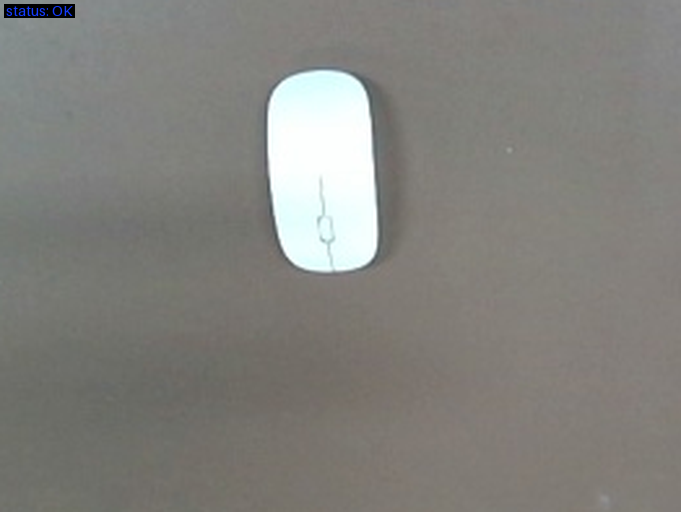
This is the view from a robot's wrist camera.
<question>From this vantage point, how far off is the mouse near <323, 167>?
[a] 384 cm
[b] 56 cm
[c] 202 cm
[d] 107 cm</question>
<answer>b</answer>
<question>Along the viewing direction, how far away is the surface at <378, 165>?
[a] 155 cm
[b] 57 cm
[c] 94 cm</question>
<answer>b</answer>
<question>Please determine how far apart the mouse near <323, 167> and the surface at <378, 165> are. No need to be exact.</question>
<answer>3 cm</answer>
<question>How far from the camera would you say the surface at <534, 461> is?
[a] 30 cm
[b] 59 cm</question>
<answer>b</answer>
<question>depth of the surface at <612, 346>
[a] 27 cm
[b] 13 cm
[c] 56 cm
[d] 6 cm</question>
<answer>c</answer>
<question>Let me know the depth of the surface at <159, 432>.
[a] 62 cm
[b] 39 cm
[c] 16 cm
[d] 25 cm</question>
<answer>a</answer>
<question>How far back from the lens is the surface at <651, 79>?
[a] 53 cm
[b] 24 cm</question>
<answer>a</answer>
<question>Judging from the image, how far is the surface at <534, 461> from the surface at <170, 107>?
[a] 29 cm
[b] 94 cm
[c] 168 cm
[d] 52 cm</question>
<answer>a</answer>
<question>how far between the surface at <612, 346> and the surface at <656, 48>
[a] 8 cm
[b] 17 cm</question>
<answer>b</answer>
